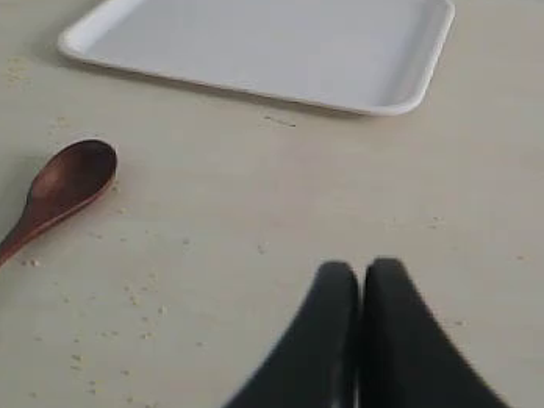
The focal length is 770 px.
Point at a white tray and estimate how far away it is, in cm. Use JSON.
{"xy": [271, 30], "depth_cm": 58.9}
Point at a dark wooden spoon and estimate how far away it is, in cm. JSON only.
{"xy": [5, 243], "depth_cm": 37.3}
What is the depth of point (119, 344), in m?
0.34
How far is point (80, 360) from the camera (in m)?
0.33
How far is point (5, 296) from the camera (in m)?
0.36
